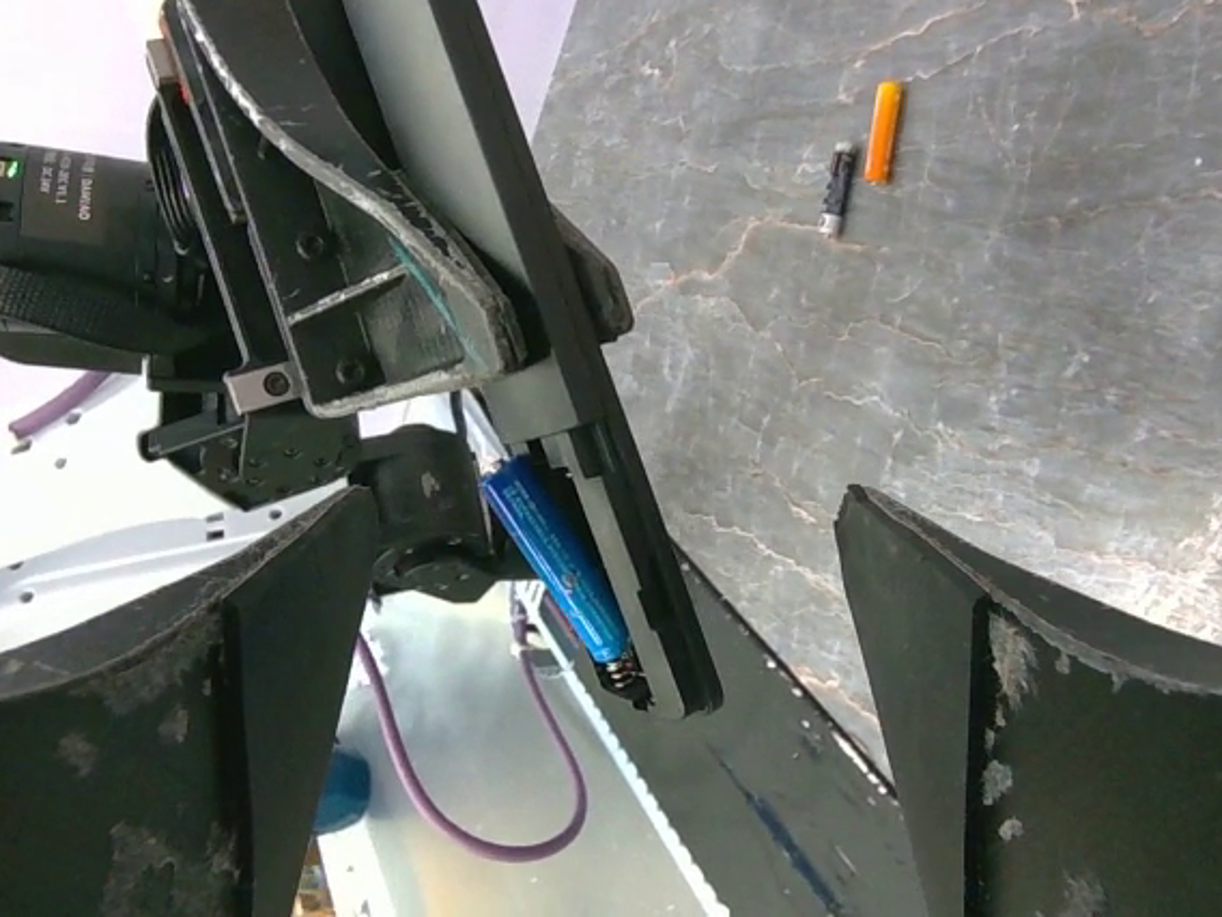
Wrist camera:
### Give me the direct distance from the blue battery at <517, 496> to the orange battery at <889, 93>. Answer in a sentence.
The distance is about 29.1 cm.

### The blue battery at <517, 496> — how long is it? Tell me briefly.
About 4.2 cm.

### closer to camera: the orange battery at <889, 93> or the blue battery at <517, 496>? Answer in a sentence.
The blue battery sits closer.

